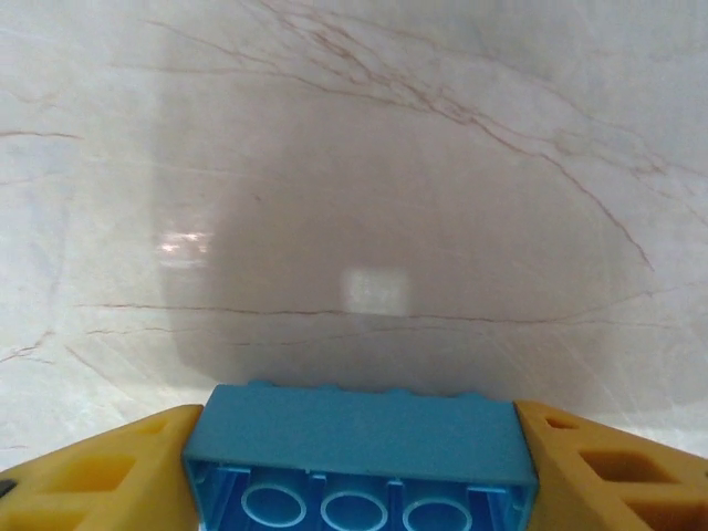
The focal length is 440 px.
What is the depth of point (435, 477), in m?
0.076
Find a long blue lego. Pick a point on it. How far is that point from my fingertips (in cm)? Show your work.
Where the fingertips would meet: at (355, 430), depth: about 9.3 cm
Long blue lego: at (279, 458), depth: about 7.8 cm
Ahead = object depth - fingertip depth = 7.8 - 9.3 = -1.5 cm
Right of the fingertips: about -1.4 cm
Down from the fingertips: about 0.0 cm
Total distance = sqrt(ahead^2 + right^2 + down^2) = sqrt((-1.5)^2 + (-1.4)^2 + 0.0^2) = 2.1 cm
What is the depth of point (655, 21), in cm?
6.3
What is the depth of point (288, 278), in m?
0.089
